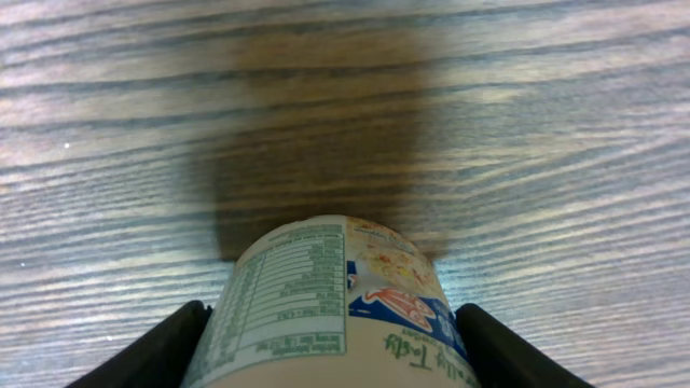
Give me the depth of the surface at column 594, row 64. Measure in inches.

3.4 in.

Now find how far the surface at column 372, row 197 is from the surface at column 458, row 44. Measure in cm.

4.5 cm.

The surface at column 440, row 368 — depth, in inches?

2.5 in.

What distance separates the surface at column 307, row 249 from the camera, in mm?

85 mm.

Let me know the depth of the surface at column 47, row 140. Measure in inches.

3.6 in.

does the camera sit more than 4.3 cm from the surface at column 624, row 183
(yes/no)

Yes.

